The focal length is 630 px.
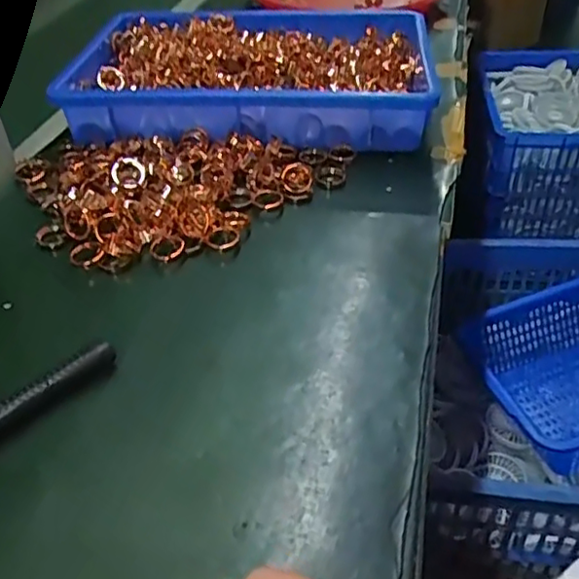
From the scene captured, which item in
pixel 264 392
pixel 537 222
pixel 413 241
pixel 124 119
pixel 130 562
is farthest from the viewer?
pixel 537 222

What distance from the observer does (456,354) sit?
3.319 ft

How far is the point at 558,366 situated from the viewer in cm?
100.9

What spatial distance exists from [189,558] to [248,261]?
23.8cm

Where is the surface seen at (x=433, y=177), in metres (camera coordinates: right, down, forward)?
(0.131, -0.102, 0.576)

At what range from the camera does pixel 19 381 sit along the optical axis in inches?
26.81

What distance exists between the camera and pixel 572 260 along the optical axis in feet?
3.438

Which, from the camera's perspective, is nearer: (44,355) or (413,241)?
(413,241)

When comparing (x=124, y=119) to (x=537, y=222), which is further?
(x=537, y=222)

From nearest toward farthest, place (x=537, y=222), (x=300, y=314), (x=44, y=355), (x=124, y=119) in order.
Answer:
(x=300, y=314) < (x=124, y=119) < (x=44, y=355) < (x=537, y=222)

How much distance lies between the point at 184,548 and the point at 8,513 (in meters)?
0.099

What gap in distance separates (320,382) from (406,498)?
0.301 ft

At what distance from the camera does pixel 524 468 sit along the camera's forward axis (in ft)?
2.964

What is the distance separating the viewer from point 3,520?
13.21 inches

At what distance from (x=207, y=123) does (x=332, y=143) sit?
0.120 m

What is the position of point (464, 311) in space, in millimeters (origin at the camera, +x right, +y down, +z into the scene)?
(316, 40, 1142)

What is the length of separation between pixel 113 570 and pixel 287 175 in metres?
0.348

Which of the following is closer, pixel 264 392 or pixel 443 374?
pixel 264 392

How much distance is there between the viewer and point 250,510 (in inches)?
13.29

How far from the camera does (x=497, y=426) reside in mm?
963

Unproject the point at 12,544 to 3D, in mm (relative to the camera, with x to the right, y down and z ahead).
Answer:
(-142, 131, 325)

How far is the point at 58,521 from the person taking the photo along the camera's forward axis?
33.3 centimetres

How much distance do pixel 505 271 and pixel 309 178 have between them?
0.642 meters
